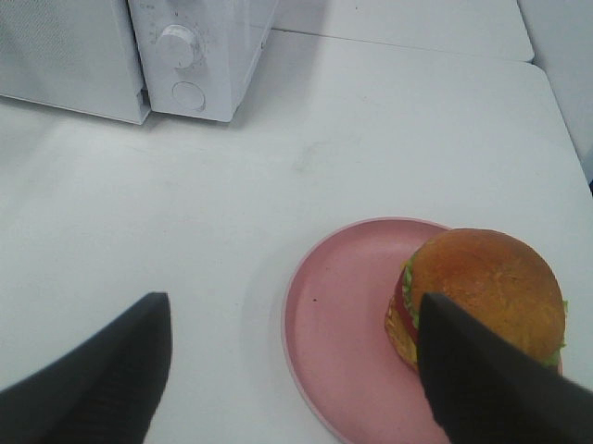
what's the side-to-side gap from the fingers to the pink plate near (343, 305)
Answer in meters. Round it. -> Right 0.04 meters.
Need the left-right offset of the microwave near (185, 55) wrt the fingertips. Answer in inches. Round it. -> Left 4 inches.
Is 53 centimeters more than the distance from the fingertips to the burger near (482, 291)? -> Yes.
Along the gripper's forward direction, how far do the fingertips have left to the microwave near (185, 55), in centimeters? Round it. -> About 37 centimeters.
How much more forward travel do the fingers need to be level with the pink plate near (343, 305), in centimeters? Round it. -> About 23 centimeters.
